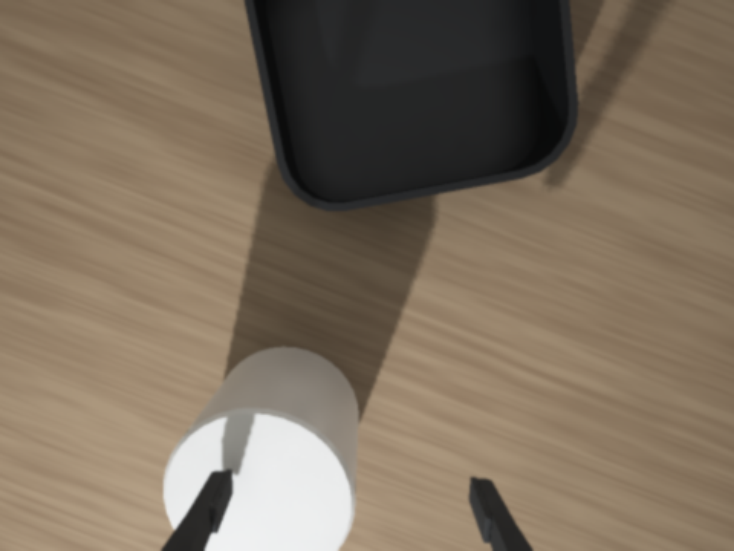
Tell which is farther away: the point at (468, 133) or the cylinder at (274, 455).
The more distant is the point at (468, 133).
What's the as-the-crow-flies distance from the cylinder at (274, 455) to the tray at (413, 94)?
I get 5 in.
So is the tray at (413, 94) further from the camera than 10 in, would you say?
No
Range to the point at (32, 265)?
Approximately 7 in.
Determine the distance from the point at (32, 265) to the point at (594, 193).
Close to 9 in.
